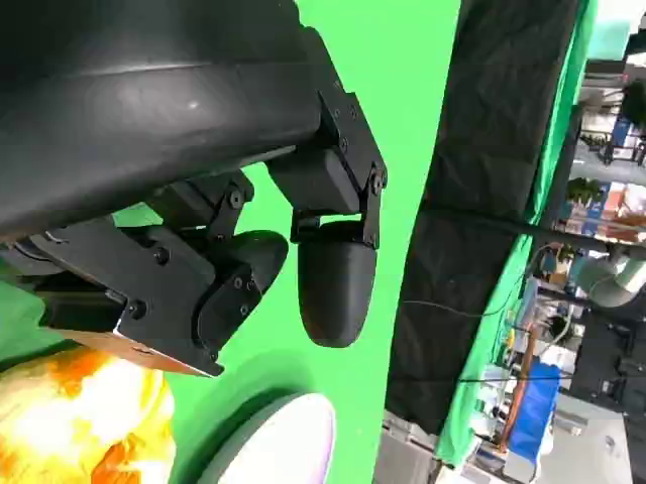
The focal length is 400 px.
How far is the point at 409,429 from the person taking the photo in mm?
1082

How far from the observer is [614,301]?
1343 mm

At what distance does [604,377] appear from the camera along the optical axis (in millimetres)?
1974

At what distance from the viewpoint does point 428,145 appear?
0.499 m

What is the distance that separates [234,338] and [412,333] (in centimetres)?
83.0

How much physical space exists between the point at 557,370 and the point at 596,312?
1.309 metres

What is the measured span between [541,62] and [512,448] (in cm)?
93.5

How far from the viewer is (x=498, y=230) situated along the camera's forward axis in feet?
2.774

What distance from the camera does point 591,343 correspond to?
81.68 inches

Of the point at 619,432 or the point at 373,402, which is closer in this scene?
the point at 373,402

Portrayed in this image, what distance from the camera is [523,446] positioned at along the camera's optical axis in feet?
3.323

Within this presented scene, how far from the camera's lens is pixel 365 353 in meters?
0.473

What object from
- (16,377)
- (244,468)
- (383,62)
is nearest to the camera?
(16,377)

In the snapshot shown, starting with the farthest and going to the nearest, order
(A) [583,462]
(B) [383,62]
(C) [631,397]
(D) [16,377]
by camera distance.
(C) [631,397] → (A) [583,462] → (B) [383,62] → (D) [16,377]

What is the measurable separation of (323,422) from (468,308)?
653mm

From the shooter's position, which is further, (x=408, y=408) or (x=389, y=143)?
(x=408, y=408)

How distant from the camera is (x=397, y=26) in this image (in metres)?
0.347

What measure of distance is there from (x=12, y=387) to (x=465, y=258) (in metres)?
0.875

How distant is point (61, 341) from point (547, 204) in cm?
101.5

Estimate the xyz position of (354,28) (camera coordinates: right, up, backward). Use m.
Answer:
(0.019, 0.157, -0.288)

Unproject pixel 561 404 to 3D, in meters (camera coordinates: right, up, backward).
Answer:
(0.879, -0.611, -1.481)

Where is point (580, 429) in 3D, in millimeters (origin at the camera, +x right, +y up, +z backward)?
(880, -650, -1369)

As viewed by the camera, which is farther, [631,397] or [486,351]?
[631,397]
